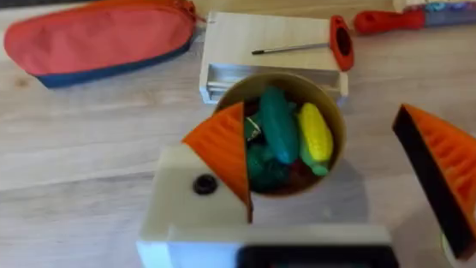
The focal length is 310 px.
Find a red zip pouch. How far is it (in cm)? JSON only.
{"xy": [103, 38], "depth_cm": 43.0}
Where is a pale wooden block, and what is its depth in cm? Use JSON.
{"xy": [243, 35], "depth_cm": 46.2}
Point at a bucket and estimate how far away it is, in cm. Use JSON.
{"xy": [286, 143], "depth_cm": 34.1}
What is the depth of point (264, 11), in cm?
56.6
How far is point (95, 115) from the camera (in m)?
0.461
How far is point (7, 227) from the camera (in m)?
0.401
